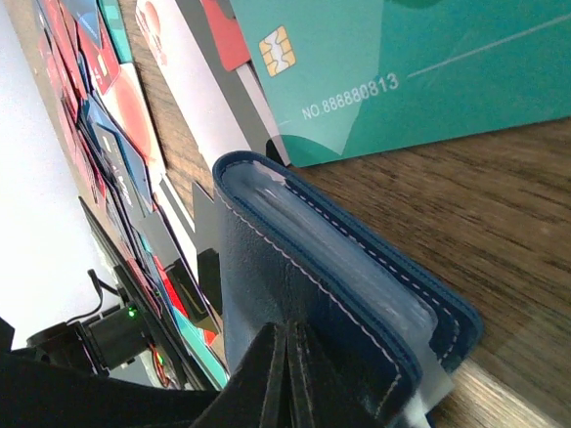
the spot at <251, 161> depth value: 10.3 cm
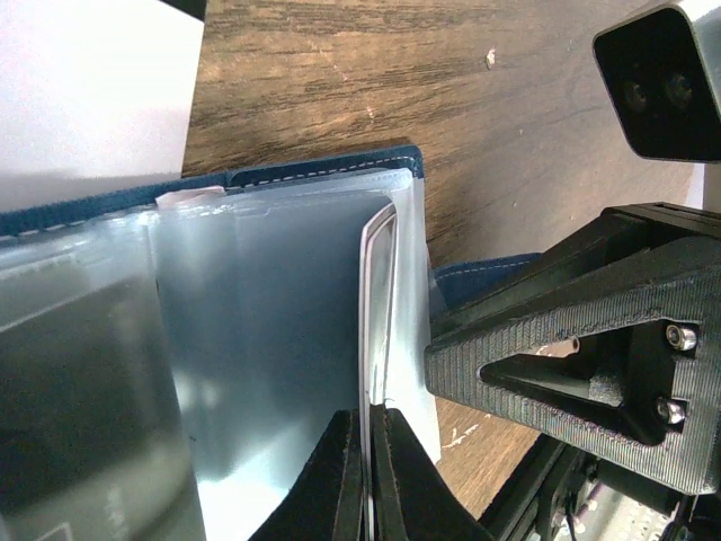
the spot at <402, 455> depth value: 7.0 cm
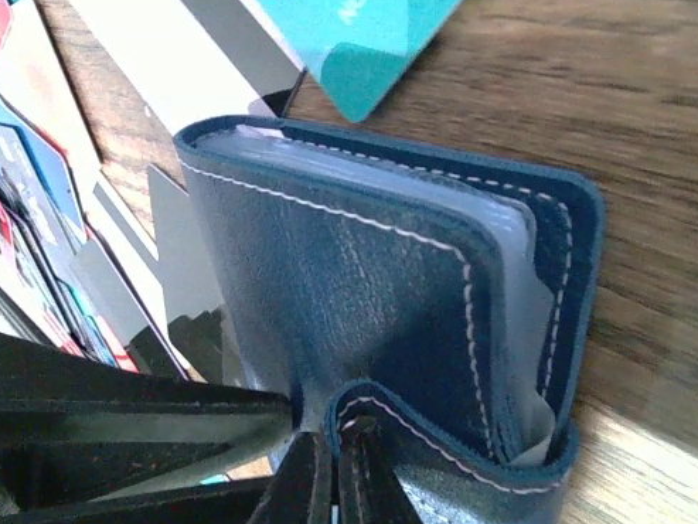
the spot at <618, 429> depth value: 8.4 cm
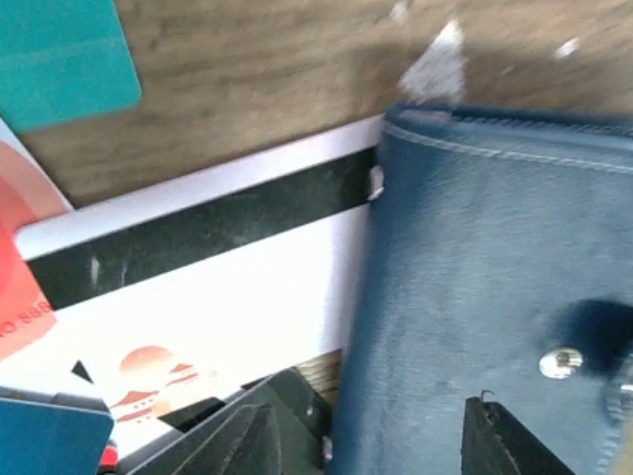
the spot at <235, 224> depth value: 12.7 cm
